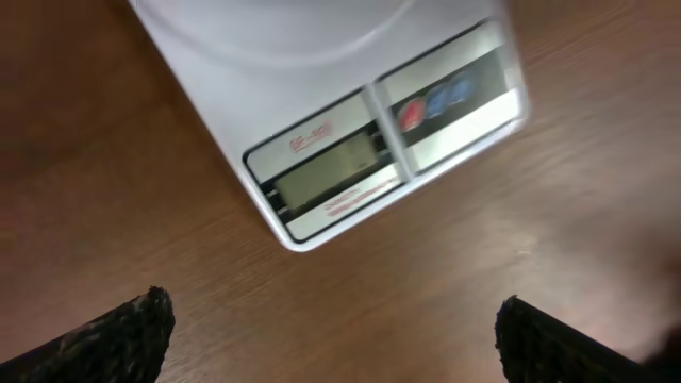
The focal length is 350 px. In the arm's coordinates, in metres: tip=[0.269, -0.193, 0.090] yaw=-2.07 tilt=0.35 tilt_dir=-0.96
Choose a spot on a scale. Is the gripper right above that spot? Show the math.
Scale: pixel (353, 94)
Where the gripper would land: (312, 232)
Gap right in the image ≈ 0.019 m
Gap up in the image ≈ 0.070 m
Image right, in the arm's axes = (cos(yaw), sin(yaw)) = (cos(-2.07), sin(-2.07)) = (-0.479, -0.878)
Image up, in the arm's axes = (-sin(yaw), cos(yaw)) = (0.878, -0.479)
Move = gap right · image right + gap up · image up = 0.019 · (-0.479, -0.878) + 0.070 · (0.878, -0.479) = (0.052, -0.050) m
Goal = tip + move = (0.269, -0.193) + (0.052, -0.050) = (0.321, -0.243) m
Length of the move = √(0.052² + (-0.050)²) = 0.072 m
Lined up (within 0.02 m)? 0.072 ≥ 0.02, so no
